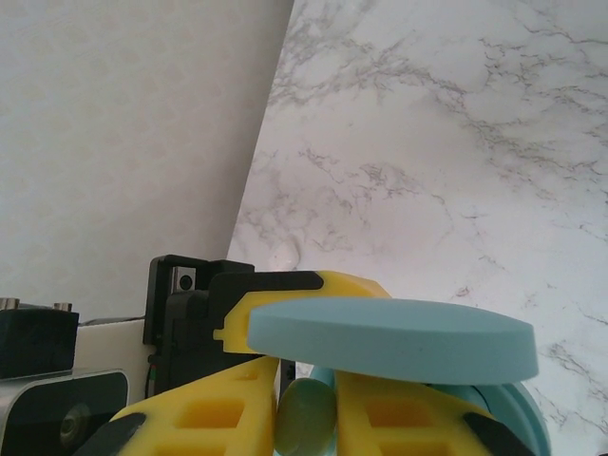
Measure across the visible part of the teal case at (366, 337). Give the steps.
True span: about 5.1 cm
Edges: (249, 328), (535, 351)
Apparent span = sqrt((535 - 249)^2 + (351 - 328)^2) = 287 px
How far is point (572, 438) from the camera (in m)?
0.269
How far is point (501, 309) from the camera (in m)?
0.320
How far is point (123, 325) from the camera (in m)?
0.135
